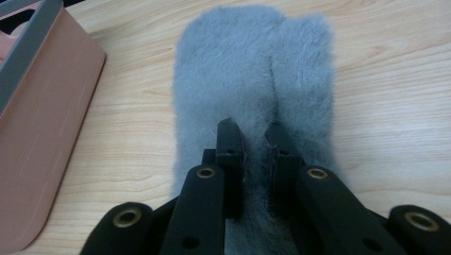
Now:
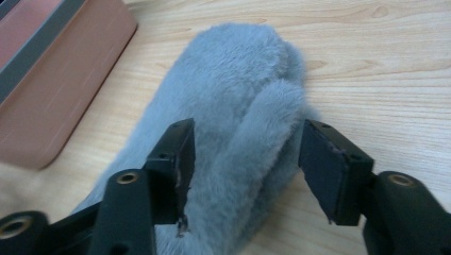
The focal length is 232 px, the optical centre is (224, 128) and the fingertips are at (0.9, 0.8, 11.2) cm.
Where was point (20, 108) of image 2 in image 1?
out of view
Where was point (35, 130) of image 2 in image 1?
[12, 201]
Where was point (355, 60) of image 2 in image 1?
[364, 48]
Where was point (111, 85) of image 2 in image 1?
[93, 126]
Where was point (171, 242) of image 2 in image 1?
out of view
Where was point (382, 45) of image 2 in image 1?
[383, 30]
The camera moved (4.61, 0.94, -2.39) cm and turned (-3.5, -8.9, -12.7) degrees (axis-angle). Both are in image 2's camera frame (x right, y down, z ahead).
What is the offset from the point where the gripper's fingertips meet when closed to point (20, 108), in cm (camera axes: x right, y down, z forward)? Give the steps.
Match in image 1: out of view, so can't triangulate
Depth: about 21.7 cm
Right of the camera: about -19.3 cm
Down from the camera: about -1.8 cm
Offset = (right, down, depth) - fingertips = (-19.3, -1.8, 21.7) - (0.9, 0.8, 11.2) = (-20.2, -2.6, 10.5) cm
Between the fingers? no
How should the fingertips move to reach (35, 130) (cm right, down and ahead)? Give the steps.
Match in image 1: (12, 201)
Lens distortion: small
Corrected for the turn = (12, 201) rotated by (3.5, 8.9, 12.7) degrees = (64, 140)
Shift in x = 64 - 35 = 29 px
Pixels from centre = 64 - 224 = -160 px
Depth = (focal length * move right - pixels from centre * move ahead) / shift = (232 * 4.61 - (-160) * (-2.39)) / 29 = (1069.52 - 382.4) / 29 = 687.12 / 29 = 23.7 cm
Right of the camera: about -19.6 cm
Down from the camera: about 0.2 cm
Offset = (right, down, depth) - fingertips = (-19.6, 0.2, 23.7) - (0.9, 0.8, 11.2) = (-20.5, -0.6, 12.5) cm
Between the fingers? no
